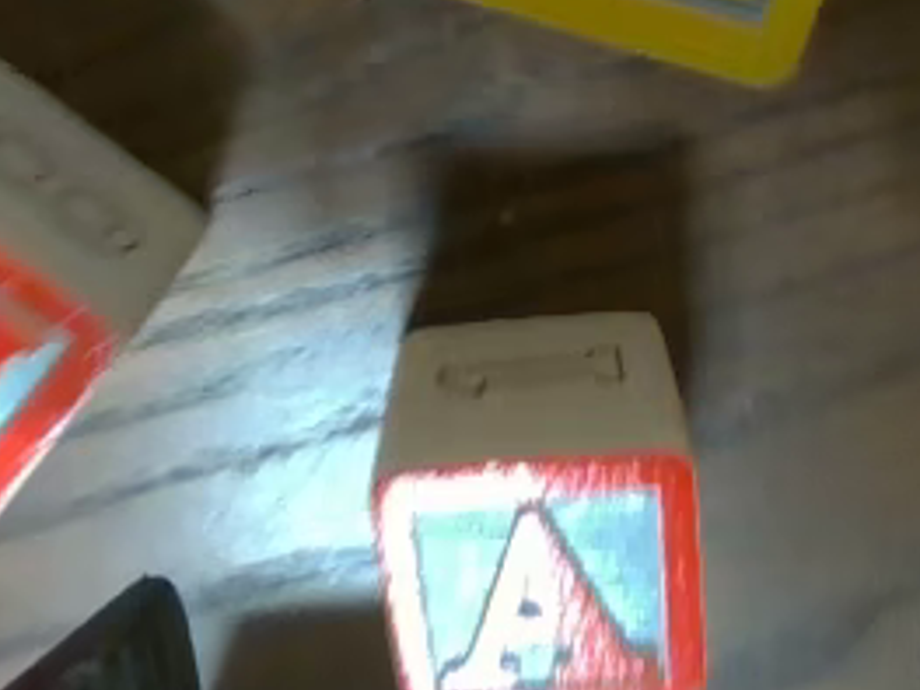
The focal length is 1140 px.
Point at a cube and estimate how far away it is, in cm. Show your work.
Position in the image: (533, 467)
Edge pixels: (381, 531), (695, 509)
Size in pixels = sqrt((695 - 381)^2 + (531 - 509)^2) = 315 px
True size: about 2.8 cm
Distance from the camera = focal length * true size / size in pixels = 1140 * 2.8 / 315 = 10.1 cm
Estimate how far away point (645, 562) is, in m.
0.104
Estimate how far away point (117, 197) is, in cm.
11.3
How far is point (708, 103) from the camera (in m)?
0.121
